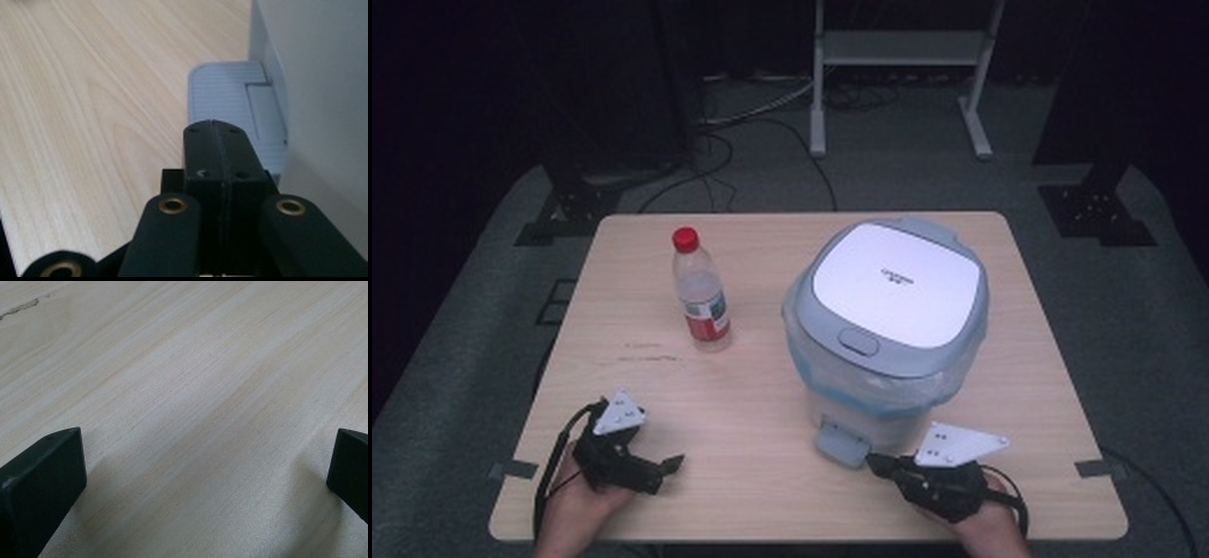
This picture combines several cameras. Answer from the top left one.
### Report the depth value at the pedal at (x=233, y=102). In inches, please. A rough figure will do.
6

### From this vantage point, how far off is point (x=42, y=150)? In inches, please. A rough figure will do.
7

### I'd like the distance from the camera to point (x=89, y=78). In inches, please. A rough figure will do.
9

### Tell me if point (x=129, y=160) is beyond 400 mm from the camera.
nope

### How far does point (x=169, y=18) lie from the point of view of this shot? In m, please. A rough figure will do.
0.25

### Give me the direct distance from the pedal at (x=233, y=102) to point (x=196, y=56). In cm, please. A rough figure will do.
8

